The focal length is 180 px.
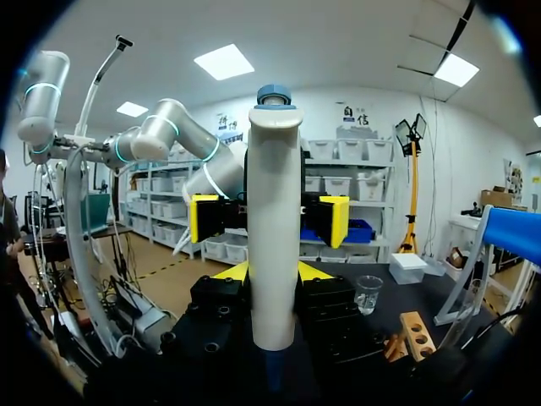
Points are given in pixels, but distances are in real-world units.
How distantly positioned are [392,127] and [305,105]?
4.234 ft

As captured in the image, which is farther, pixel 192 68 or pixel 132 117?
pixel 132 117

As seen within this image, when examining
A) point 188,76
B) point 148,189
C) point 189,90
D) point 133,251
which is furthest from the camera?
point 148,189

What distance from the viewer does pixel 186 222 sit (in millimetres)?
2412

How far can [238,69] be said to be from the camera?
187.8cm

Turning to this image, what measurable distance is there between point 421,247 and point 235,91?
371.8 cm

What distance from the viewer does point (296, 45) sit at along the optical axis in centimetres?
143.1

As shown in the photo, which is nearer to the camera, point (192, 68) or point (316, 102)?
point (192, 68)

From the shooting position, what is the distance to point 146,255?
2.146m

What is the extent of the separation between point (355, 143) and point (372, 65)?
1.148 m

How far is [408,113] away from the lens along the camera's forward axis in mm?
1837

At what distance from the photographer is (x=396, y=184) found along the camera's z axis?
156.1cm

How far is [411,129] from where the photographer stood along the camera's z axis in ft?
4.058

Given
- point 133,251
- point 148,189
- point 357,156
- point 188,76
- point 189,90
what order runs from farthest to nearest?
1. point 148,189
2. point 189,90
3. point 133,251
4. point 188,76
5. point 357,156

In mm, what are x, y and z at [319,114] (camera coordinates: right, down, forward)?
(631, -1169, 2265)

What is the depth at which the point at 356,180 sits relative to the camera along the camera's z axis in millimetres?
1915

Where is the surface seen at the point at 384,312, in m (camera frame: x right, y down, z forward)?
(0.266, 0.277, 0.303)

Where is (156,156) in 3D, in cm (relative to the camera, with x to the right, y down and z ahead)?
(-33.9, -12.0, 42.4)

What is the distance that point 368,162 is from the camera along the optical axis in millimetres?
1631

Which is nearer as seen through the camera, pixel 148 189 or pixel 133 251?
pixel 133 251

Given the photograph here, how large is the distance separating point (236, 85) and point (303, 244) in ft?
8.280

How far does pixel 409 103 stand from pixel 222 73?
2.747m

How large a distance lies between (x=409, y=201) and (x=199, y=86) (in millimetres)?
3547
